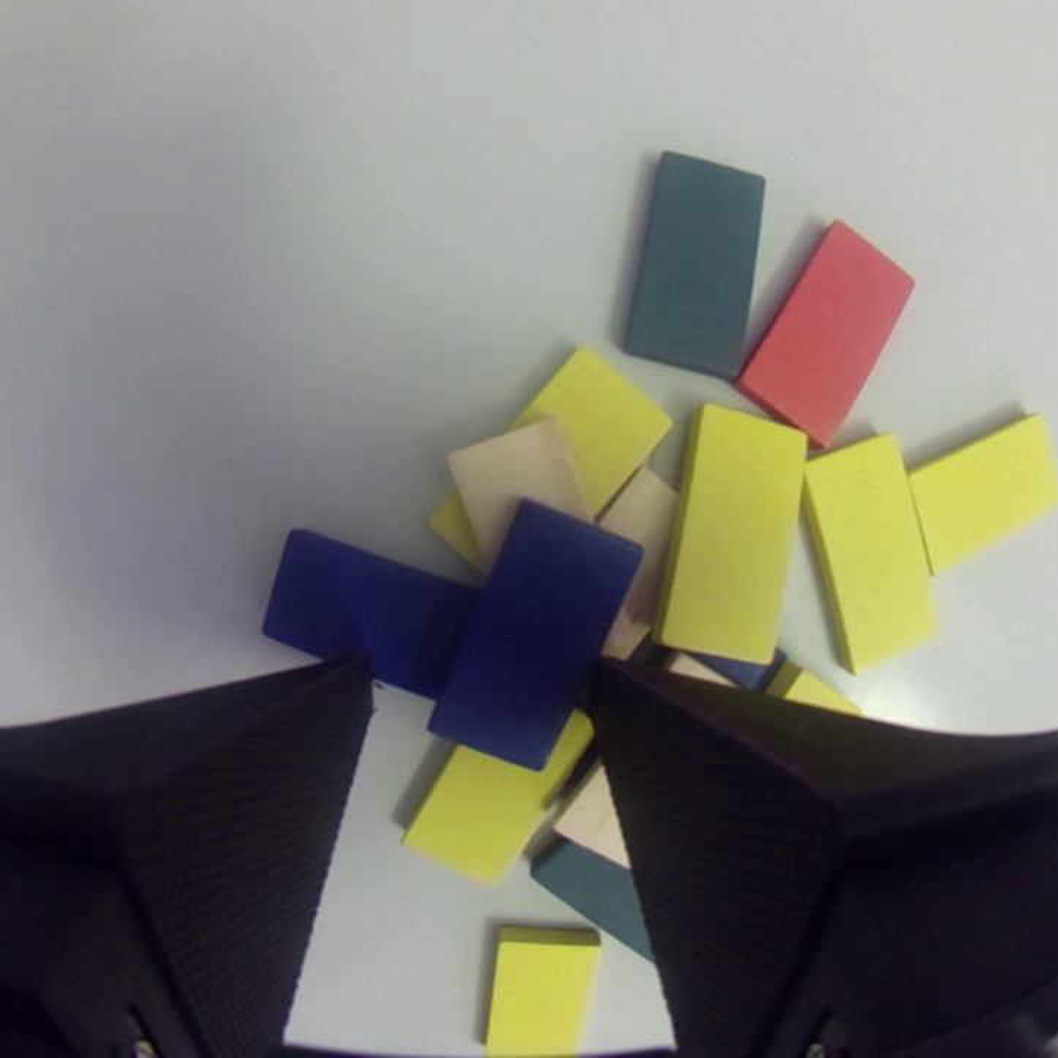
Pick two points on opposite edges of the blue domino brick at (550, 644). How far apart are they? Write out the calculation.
True span ≈ 2.1 cm
Edge pixels: (475, 613), (593, 663)
Span in the image = √((593 − 475)² + (663 − 613)²) = 128 px
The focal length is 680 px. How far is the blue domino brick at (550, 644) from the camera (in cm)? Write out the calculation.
Depth = focal length × true span / span in the image = 680 × 2.1 / 128 = 11.2 cm
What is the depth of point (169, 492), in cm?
12.7
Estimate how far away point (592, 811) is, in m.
0.109
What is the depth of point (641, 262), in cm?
11.4
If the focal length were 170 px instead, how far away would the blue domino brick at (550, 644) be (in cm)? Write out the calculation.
Depth = focal length × true span / span in the image = 170 × 2.1 / 128 = 2.8 cm
